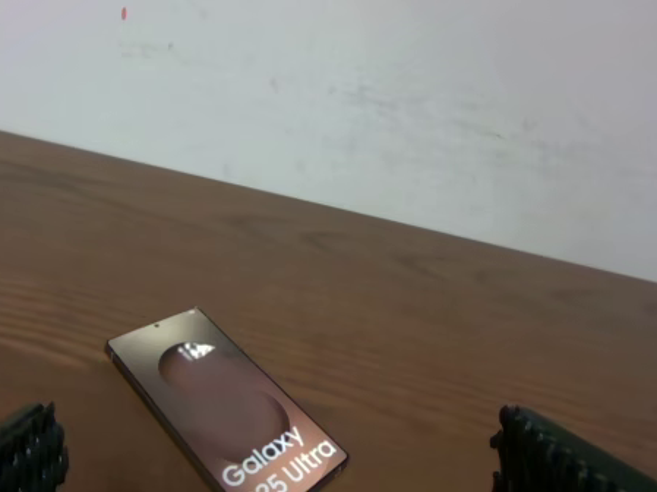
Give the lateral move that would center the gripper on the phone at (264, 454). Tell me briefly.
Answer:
15 mm to the left or so.
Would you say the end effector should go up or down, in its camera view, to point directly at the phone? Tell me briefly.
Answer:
Down, in its own frame.
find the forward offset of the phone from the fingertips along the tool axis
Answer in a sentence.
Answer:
I'd say 128 mm.
